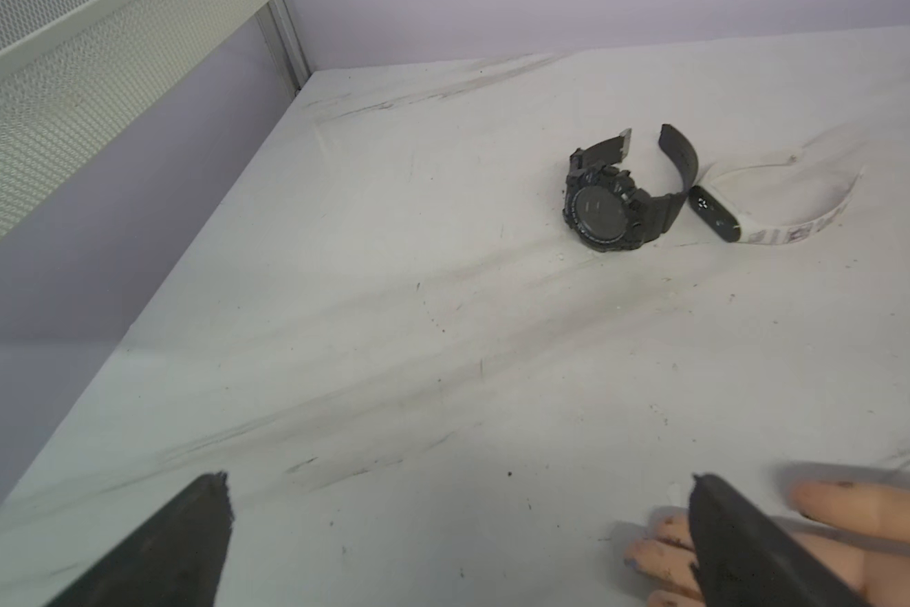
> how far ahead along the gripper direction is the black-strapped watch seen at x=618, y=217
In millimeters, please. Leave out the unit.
196
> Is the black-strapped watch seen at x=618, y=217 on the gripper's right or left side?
right
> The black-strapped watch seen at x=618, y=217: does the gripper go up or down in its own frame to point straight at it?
down
